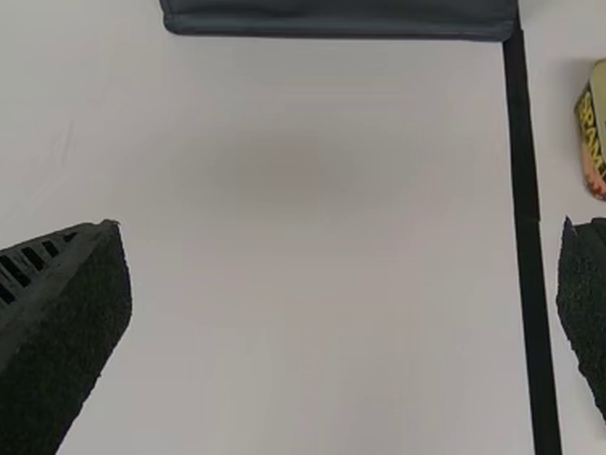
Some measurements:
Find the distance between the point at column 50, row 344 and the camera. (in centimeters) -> roughly 9.2 centimeters
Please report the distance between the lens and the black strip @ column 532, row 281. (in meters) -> roughly 0.439 meters
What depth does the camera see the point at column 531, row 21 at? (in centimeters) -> roughly 52.5 centimeters
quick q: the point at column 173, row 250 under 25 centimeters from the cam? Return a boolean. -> false
